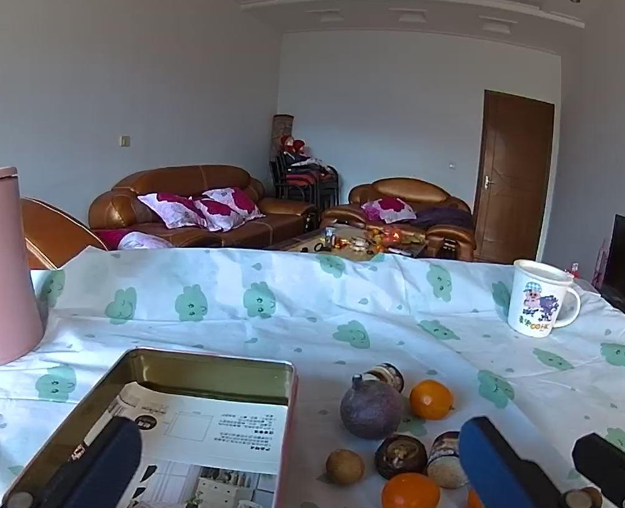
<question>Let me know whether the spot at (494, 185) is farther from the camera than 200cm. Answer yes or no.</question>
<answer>yes</answer>
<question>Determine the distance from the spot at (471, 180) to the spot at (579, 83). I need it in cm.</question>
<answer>180cm</answer>
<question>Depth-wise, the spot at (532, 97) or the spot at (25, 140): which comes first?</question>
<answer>the spot at (25, 140)</answer>
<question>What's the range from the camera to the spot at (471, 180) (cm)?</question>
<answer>420cm</answer>
